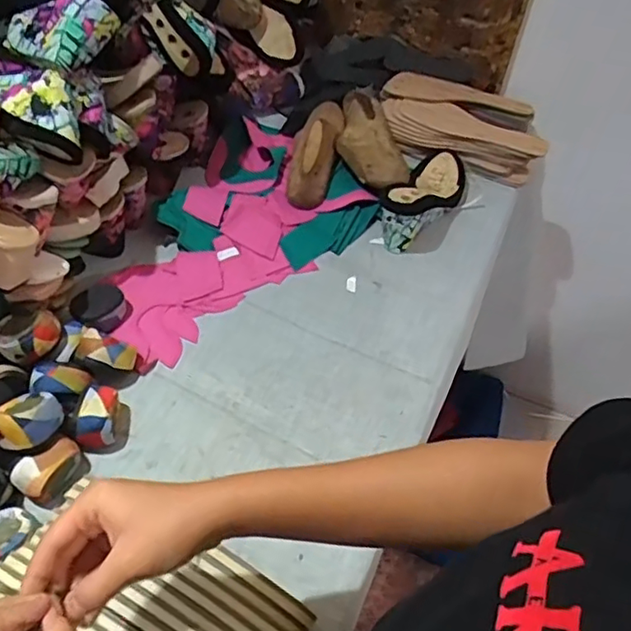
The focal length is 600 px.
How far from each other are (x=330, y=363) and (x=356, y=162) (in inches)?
12.59

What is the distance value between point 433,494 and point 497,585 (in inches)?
5.70

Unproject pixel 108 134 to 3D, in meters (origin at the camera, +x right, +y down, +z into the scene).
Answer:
(-0.241, -0.210, 0.702)

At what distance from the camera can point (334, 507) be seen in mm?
376

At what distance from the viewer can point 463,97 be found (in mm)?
955

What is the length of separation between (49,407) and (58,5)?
0.410 m

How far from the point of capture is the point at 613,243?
107.8 cm

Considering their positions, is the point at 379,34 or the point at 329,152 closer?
the point at 329,152

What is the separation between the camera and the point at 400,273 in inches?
31.00

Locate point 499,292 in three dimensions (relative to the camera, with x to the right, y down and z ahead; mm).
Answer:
(371, -46, 1216)

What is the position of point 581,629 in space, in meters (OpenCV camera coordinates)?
(0.085, 0.100, 0.193)

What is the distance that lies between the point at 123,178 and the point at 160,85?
0.458 feet

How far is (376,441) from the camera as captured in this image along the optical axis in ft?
2.097

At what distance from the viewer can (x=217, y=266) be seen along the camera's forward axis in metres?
0.776

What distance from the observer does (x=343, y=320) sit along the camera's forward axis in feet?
2.471

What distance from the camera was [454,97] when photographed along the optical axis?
0.961 m

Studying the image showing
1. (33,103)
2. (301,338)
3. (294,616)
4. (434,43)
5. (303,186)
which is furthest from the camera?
(434,43)

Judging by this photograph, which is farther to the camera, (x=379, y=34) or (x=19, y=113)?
(x=379, y=34)

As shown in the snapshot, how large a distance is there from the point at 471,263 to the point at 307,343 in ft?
0.833

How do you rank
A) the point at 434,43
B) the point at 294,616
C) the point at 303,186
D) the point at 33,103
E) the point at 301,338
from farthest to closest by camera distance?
1. the point at 434,43
2. the point at 303,186
3. the point at 301,338
4. the point at 33,103
5. the point at 294,616

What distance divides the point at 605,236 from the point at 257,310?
67.6 centimetres

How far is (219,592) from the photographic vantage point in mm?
486

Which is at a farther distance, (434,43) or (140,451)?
(434,43)
